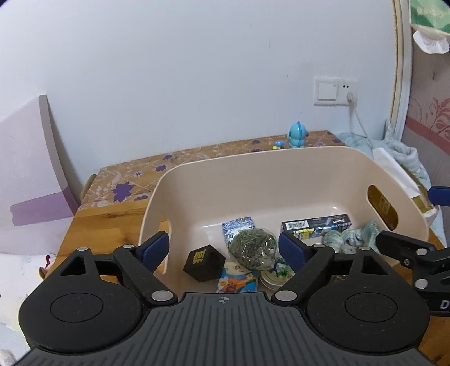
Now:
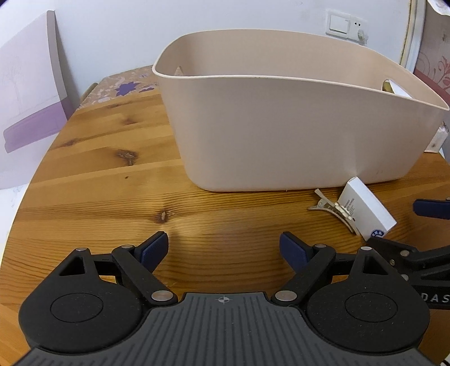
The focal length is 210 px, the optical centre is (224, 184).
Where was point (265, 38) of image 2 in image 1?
[245, 164]
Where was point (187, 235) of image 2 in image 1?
hidden
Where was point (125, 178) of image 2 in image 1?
hidden
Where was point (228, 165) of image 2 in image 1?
hidden
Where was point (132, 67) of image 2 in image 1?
[127, 159]
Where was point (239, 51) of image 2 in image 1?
[220, 180]
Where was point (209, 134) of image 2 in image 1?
hidden
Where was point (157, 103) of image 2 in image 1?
hidden
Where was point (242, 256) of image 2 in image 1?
out of view
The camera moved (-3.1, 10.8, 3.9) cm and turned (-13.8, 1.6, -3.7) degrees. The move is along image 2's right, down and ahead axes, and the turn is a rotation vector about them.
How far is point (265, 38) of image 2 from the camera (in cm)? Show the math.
In image 1: (245, 164)
Lens distortion: too large to triangulate
Depth: about 23.6 cm
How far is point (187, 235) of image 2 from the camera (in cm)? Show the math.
In image 1: hidden, so can't triangulate
Depth: about 17.3 cm
